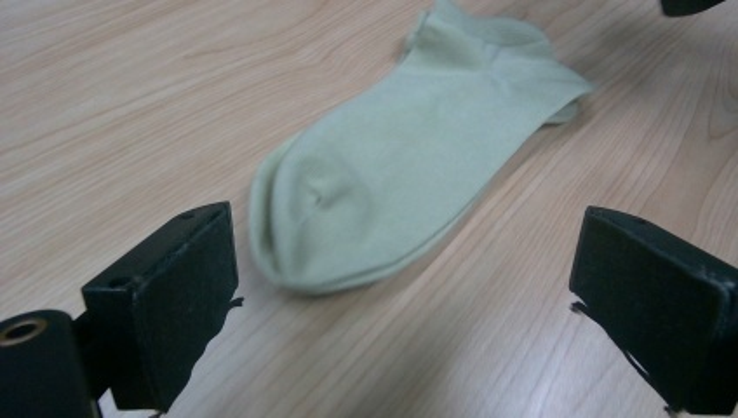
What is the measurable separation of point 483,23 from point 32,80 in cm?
22.8

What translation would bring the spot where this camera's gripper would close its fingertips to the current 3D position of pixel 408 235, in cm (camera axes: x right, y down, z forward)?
(0.5, 0.4, 3.1)

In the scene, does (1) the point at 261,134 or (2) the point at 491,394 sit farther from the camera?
(1) the point at 261,134

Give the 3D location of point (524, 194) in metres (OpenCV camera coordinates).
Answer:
(0.071, -0.006, 0.170)

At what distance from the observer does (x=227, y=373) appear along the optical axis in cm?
12.1

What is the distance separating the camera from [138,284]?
6.0cm

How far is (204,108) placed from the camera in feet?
0.587

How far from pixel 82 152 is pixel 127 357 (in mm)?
138

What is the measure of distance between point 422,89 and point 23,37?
0.207 meters

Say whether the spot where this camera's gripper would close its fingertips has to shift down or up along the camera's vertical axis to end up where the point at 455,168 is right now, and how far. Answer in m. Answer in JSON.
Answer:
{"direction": "up", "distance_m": 0.024}

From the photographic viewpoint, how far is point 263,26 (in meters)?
0.216

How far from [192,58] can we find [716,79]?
1.001ft

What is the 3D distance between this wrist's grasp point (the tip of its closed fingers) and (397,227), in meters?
0.033

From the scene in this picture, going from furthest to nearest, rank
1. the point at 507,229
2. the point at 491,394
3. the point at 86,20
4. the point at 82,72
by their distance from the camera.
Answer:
the point at 86,20 > the point at 82,72 > the point at 507,229 > the point at 491,394

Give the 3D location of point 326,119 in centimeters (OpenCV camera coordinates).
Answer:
(-1.7, -3.8, 16.1)

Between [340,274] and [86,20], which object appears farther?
[86,20]

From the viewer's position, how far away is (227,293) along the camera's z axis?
0.090 metres

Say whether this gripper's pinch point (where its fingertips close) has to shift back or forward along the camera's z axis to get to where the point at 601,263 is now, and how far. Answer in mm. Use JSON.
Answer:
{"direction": "back", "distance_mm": 29}

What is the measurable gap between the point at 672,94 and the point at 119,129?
0.293 m

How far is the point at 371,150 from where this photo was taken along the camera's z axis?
0.525 feet

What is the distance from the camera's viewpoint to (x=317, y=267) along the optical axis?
133 mm

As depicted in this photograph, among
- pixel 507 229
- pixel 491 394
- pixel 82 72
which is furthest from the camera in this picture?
pixel 82 72

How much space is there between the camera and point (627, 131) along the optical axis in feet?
0.643

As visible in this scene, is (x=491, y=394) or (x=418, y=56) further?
(x=418, y=56)

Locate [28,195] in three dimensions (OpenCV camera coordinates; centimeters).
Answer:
(-13.4, -0.5, 14.7)

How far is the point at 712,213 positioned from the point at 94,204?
0.266 meters

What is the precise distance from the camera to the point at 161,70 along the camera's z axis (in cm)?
19.0
